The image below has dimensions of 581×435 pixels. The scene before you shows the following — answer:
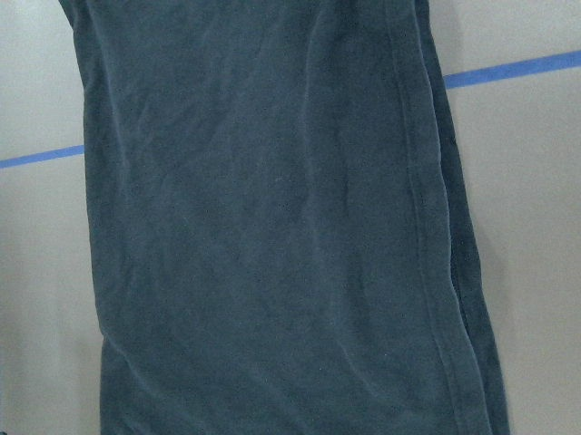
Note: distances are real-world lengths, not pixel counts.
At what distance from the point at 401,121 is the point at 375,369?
0.181 meters

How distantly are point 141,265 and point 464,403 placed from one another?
30.7 cm

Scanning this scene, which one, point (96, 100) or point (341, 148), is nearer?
point (341, 148)

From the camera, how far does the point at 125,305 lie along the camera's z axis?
16.54 inches

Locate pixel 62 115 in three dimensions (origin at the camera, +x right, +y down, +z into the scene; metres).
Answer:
(-0.266, -0.117, 0.486)

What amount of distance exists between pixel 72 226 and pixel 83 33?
8.46 inches

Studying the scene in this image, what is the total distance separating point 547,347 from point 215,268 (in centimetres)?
25.7

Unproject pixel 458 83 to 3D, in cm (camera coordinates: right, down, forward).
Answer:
(11.5, -9.1, 28.8)

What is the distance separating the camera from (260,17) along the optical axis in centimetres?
35.9

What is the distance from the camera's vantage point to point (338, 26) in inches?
12.83

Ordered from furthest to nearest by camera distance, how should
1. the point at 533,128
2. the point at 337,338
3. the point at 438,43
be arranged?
1. the point at 337,338
2. the point at 438,43
3. the point at 533,128

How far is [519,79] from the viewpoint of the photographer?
0.886 ft

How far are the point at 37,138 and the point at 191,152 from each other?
24.2cm

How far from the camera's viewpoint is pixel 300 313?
0.337 metres

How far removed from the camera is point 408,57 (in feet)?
0.971

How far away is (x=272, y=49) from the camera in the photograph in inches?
13.95

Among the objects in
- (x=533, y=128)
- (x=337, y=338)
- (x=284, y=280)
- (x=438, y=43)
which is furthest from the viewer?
(x=284, y=280)

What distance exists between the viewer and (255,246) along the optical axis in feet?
1.171

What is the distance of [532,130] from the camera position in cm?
26.7

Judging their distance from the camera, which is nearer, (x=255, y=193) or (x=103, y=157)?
(x=255, y=193)

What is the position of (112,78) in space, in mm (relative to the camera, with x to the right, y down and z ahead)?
(-188, -145, 440)

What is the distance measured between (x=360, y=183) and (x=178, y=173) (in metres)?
0.181

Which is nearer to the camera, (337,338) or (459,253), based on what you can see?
(459,253)
